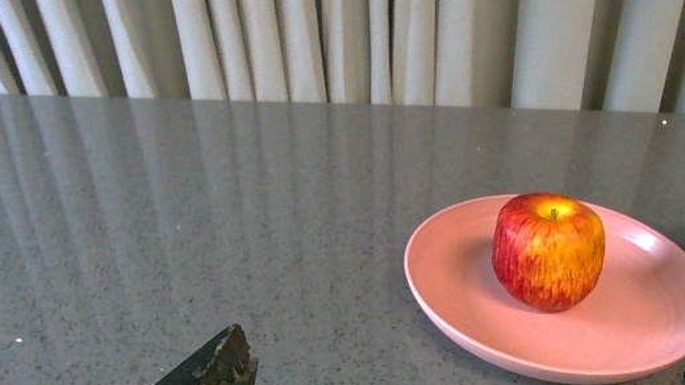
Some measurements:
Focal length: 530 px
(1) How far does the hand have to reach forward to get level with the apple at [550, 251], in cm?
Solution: Approximately 17.7 centimeters
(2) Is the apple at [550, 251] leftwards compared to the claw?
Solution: No
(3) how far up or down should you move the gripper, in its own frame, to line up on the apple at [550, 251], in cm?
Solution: 9.8 centimeters down
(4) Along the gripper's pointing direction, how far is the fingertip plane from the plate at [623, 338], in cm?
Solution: Approximately 16.2 centimeters
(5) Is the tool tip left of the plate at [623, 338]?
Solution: Yes
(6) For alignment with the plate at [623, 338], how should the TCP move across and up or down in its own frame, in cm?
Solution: 12.0 centimeters right, 15.1 centimeters down
